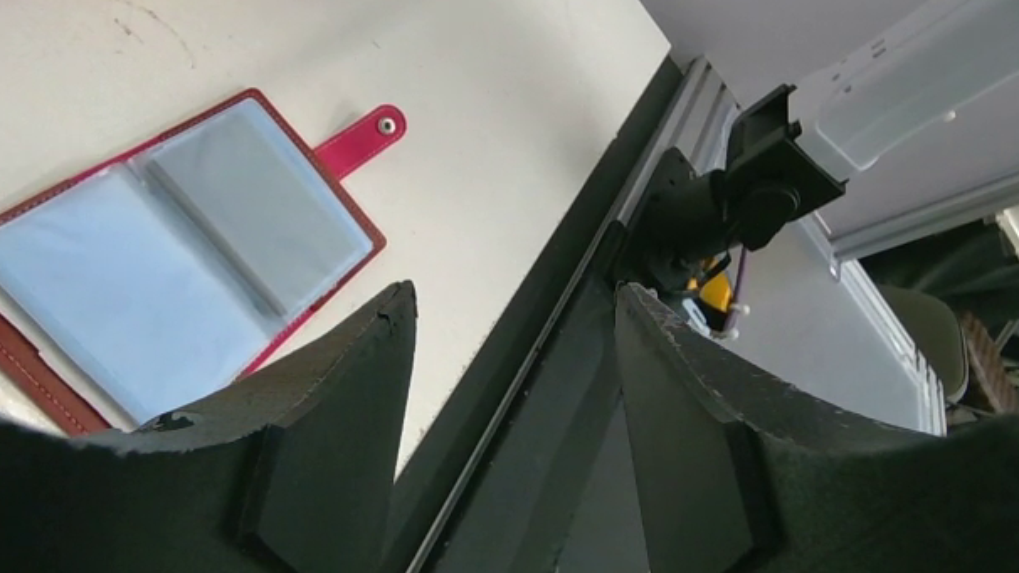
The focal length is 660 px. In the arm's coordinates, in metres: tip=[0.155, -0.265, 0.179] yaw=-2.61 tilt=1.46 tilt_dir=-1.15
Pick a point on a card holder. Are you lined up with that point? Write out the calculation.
Card holder: pixel (167, 268)
Where the gripper would land if lowered straight down: (219, 425)
Gap right in the image ≈ -0.036 m
Gap up in the image ≈ 0.055 m
Image right, in the arm's axes = (cos(yaw), sin(yaw)) = (cos(-2.61), sin(-2.61)) = (-0.862, -0.507)
Image up, in the arm's axes = (-sin(yaw), cos(yaw)) = (0.507, -0.862)
Move = gap right × image right + gap up × image up = -0.036 × (-0.862, -0.507) + 0.055 × (0.507, -0.862) = (0.059, -0.029) m
New position = tip + move = (0.155, -0.265) + (0.059, -0.029) = (0.214, -0.294) m
Length of the move = √(0.059² + (-0.029)²) = 0.066 m
Lined up (within 0.02 m)? 0.066 ≥ 0.02, so no
